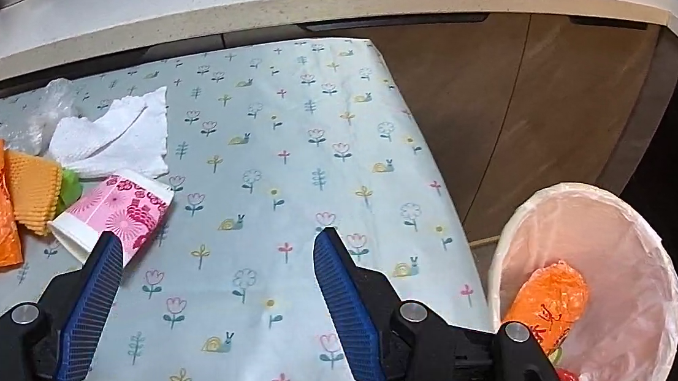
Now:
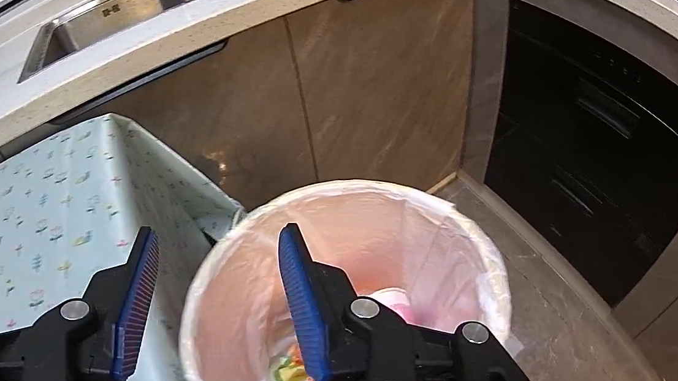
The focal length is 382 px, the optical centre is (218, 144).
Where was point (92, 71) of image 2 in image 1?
out of view
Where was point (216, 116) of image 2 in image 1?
[445, 81]
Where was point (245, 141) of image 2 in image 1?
[454, 115]
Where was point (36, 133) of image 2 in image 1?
[276, 32]
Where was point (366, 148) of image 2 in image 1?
[530, 161]
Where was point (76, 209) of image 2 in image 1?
[364, 130]
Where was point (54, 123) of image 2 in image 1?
[304, 27]
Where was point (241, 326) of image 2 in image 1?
hidden
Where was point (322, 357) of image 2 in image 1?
on the gripper
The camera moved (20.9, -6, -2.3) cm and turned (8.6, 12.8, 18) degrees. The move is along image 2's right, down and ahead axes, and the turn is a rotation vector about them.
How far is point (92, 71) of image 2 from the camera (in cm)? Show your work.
Same point in image 1: out of view, so can't triangulate
Depth ≈ 51.4 cm
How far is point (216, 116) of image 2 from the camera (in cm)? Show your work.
Same point in image 1: (445, 81)
Lens distortion: too large to triangulate
Depth ≈ 63.9 cm
